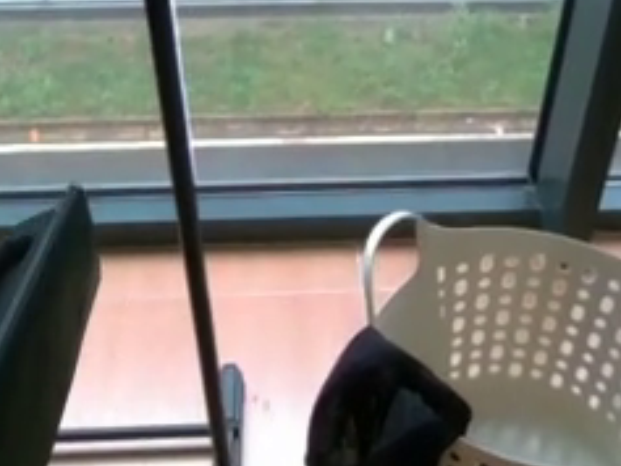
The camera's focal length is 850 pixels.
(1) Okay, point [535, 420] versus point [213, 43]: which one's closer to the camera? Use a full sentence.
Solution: Between point [535, 420] and point [213, 43], the one more in the foreground is point [535, 420].
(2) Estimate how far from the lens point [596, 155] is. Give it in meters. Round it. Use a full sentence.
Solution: The camera sees point [596, 155] at a depth of 1.5 metres.
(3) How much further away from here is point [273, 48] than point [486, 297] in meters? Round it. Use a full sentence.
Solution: With point [486, 297] set to zero depth, point [273, 48] sits at 0.3 metres.
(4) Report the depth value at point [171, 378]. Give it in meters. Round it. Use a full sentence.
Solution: Relative to the camera, point [171, 378] sits at a depth of 1.3 metres.
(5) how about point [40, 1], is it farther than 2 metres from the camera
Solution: no
